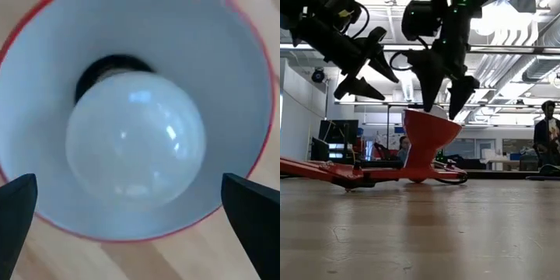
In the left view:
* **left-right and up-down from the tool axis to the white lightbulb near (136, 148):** Right: 0.2 cm and up: 1.8 cm
